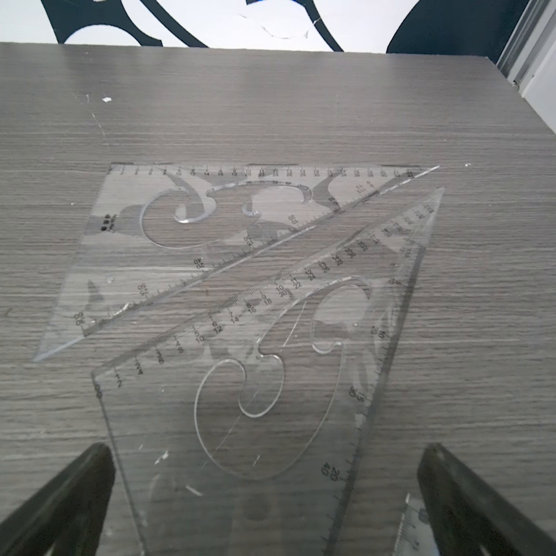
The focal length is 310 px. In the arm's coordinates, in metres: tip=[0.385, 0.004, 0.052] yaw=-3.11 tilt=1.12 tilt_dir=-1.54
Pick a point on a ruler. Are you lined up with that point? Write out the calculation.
Ruler: pixel (240, 402)
Where the gripper would land, going straight down: (278, 477)
Offset right in the image: about -0.017 m
Offset up in the image: about 0.028 m
Image right, in the arm's axes = (cos(yaw), sin(yaw)) = (cos(-3.11), sin(-3.11)) = (-1.000, -0.032)
Image up, in the arm's axes = (-sin(yaw), cos(yaw)) = (0.032, -1.000)
Move = offset right * image right + offset up * image up = -0.017 * (-1.000, -0.032) + 0.028 * (0.032, -1.000) = (0.018, -0.027) m
Target = tip + move = (0.385, 0.004) + (0.018, -0.027) = (0.403, -0.023) m
Distance to move = sqrt(0.018^2 + (-0.027)^2) = 0.032 m
Lined up (within 0.02 m)? 0.032 >= 0.02, so no
